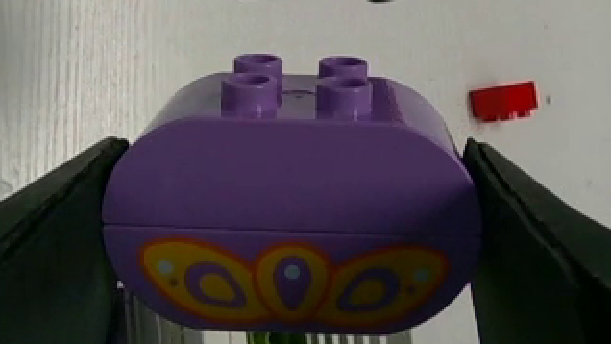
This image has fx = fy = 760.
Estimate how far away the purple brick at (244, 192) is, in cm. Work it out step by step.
Real span ≈ 5.9 cm
Edges: (107, 188), (477, 200)
Span in pixels = √((477 - 107)² + (200 - 188)²) = 370 px
Distance = focal length × real span / span in pixels = 760 × 5.9 / 370 = 12.1 cm
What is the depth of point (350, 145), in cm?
11.8
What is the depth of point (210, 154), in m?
0.118
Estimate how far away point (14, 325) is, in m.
0.092
